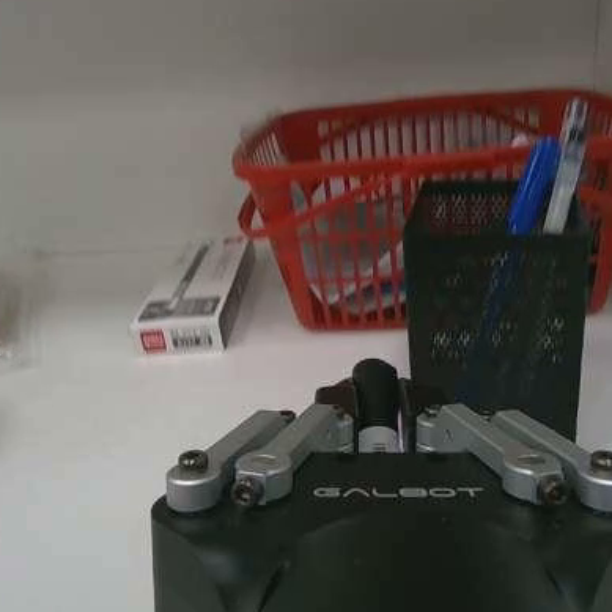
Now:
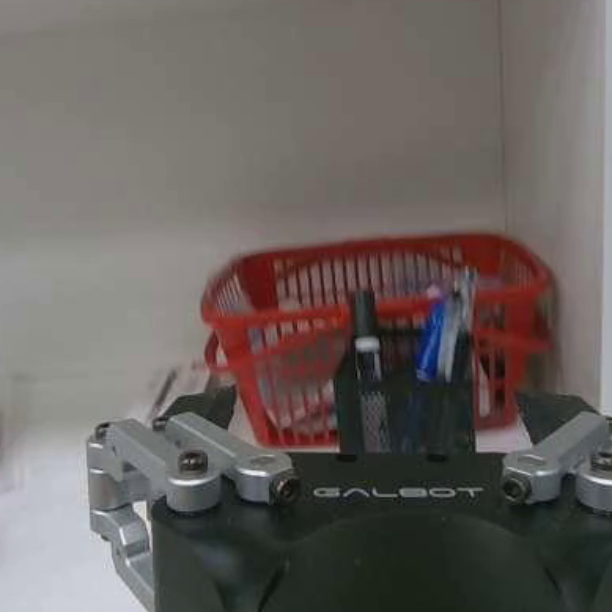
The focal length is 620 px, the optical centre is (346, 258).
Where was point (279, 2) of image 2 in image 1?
out of view
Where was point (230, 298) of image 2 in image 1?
[267, 158]
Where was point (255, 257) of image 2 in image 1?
[296, 115]
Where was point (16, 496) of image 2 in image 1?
[31, 372]
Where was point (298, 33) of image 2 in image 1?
out of view
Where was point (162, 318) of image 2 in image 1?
[191, 188]
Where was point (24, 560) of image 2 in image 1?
[37, 441]
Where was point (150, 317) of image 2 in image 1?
[177, 186]
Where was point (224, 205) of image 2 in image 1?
[259, 53]
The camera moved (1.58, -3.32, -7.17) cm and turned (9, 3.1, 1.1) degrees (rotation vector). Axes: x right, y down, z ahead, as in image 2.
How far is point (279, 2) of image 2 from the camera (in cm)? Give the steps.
Match in image 1: out of view, so can't triangulate
Estimated depth ≈ 50.0 cm
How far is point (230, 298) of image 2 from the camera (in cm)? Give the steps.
Match in image 1: (267, 158)
Lens distortion: small
With the camera's turn undone = (267, 158) rotated by (-9, -3.1, -1.1) degrees = (233, 258)
Parallax in y = 258 - 298 = -40 px
Pixels from centre = 258 - 258 = 0 px
Depth = (focal length · move down - pixels from centre · move ahead) / parallax = (620 · (-3.32) - 0 · (-7.17)) / (-40) = (-2058.4 - 0) / (-40) = -2058.4 / (-40) = 51.5 cm
